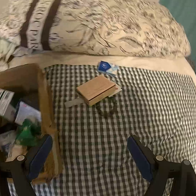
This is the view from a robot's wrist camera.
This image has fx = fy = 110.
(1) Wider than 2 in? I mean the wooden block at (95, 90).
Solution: yes
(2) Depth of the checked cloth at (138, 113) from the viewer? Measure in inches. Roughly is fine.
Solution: 13
